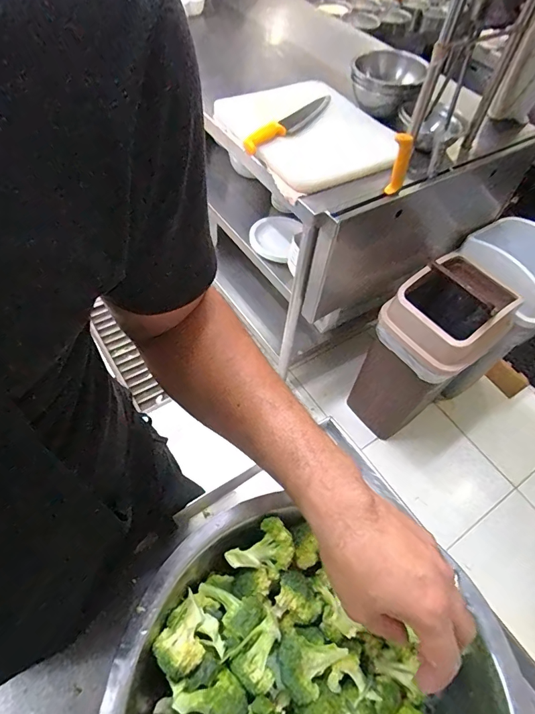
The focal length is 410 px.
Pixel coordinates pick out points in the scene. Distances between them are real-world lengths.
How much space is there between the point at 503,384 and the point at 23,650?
1811mm

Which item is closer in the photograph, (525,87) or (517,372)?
(525,87)

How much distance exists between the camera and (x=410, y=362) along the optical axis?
1123mm

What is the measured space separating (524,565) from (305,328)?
107.6 centimetres

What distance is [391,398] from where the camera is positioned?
1442 mm

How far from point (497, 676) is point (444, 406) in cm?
135.5

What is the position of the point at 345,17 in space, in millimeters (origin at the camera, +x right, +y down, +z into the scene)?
(313, -1360, 1644)

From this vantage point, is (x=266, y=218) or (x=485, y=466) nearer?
(x=266, y=218)

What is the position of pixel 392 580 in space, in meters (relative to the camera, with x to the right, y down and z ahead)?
(0.086, 0.154, 0.283)

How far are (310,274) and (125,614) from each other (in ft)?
2.58

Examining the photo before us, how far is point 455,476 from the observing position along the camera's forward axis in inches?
59.59

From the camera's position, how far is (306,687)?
361 mm

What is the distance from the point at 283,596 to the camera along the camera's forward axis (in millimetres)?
399

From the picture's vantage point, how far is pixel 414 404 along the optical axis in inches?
54.78

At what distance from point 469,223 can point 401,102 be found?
51.6 centimetres

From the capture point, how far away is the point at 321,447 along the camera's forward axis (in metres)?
0.32

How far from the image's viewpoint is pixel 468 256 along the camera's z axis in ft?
4.05

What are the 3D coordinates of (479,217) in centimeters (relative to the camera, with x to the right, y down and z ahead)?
(69.9, -46.0, 135.1)

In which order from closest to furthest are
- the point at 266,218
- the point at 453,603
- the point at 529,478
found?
the point at 453,603
the point at 266,218
the point at 529,478

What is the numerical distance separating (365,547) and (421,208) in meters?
1.28

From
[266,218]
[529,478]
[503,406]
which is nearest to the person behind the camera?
[266,218]

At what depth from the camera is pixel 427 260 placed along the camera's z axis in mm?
1032

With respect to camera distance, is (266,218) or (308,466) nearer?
(308,466)
